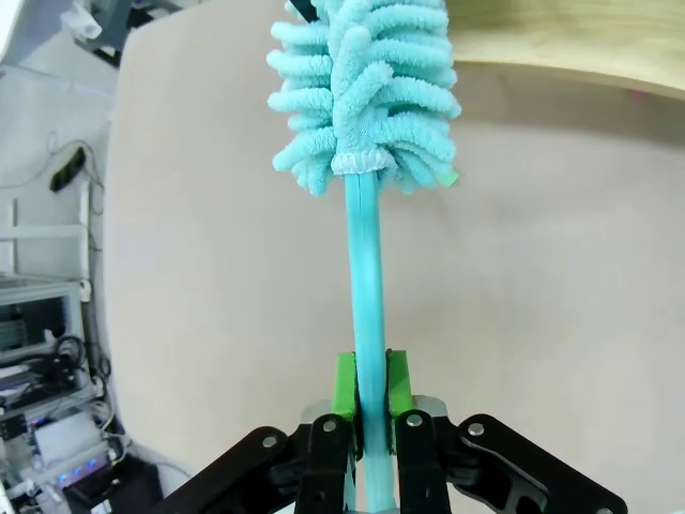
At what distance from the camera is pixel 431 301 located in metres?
0.340

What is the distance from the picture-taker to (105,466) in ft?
4.954

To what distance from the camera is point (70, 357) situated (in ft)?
4.910

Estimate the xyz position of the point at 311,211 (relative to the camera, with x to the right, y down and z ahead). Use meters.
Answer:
(-0.033, -0.050, 0.367)

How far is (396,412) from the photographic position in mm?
113

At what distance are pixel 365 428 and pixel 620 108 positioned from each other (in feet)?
1.150

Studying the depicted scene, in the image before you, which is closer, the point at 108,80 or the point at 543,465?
the point at 543,465

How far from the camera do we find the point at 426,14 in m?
0.115

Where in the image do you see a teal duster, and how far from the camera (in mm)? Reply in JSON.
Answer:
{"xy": [364, 96], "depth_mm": 117}

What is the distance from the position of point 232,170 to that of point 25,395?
173.5cm

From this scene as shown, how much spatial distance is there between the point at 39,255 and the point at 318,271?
77.31 inches

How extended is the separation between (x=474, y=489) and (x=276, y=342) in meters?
0.314

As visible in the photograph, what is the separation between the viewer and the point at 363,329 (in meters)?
0.125

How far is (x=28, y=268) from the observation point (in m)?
1.516

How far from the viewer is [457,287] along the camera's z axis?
333 millimetres

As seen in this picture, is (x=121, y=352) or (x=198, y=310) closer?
(x=198, y=310)

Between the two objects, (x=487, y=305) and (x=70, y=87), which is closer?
(x=487, y=305)

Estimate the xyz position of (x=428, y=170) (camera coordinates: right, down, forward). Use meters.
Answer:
(0.030, -0.034, 0.138)
